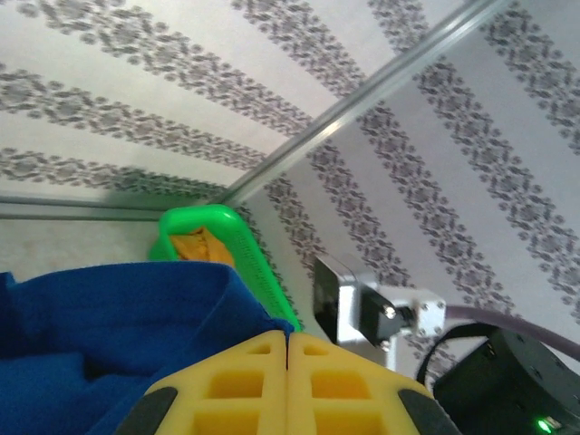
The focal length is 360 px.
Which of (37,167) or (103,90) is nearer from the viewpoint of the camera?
(103,90)

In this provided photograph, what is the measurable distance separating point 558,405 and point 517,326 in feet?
0.15

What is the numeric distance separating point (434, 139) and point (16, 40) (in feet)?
2.12

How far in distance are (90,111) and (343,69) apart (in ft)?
1.41

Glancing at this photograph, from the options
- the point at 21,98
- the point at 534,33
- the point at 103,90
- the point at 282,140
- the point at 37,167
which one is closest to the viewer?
the point at 21,98

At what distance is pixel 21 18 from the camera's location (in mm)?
346

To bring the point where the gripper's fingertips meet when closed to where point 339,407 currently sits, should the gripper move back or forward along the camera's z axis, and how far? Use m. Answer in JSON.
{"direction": "back", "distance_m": 0.034}

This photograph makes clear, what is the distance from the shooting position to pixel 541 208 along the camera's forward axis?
59.3 cm

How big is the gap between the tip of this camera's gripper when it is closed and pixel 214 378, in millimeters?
28

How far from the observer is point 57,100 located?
446mm

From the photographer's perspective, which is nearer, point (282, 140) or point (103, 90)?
point (103, 90)

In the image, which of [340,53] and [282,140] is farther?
[282,140]

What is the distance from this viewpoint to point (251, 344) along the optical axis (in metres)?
0.08

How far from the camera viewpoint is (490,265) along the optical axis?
0.63 metres

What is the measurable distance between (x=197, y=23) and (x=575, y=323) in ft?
2.37

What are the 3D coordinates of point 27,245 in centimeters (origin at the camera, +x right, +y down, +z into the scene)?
(-38.8, 3.7, 53.4)

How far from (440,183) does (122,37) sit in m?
0.57

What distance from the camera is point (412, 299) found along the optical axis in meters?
0.18

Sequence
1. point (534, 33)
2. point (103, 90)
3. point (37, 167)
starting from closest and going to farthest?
point (103, 90) < point (37, 167) < point (534, 33)

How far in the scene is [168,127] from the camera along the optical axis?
0.59 meters

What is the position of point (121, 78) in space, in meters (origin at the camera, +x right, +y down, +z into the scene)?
(-0.211, -0.185, 0.460)

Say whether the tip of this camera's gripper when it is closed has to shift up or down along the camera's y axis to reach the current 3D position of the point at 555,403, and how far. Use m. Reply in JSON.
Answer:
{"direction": "down", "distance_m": 0.054}

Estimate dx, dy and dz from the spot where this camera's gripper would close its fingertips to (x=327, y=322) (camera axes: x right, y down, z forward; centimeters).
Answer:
(2.4, 2.3, 10.6)

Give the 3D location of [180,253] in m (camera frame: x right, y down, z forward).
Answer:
(-0.210, 0.067, 0.725)

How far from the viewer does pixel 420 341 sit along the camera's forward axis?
2.265 feet

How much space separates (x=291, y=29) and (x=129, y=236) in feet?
1.56

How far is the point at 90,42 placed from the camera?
0.40 m
